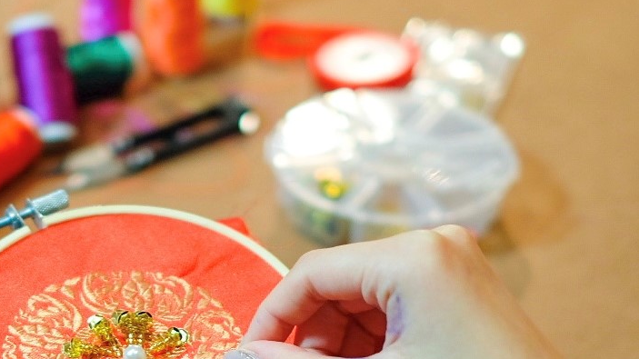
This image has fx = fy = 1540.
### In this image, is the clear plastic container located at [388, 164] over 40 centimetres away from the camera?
Yes

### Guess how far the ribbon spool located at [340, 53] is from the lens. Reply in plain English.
The depth is 73 centimetres.

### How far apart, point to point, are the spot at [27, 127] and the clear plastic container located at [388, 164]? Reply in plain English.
I get 16 centimetres.

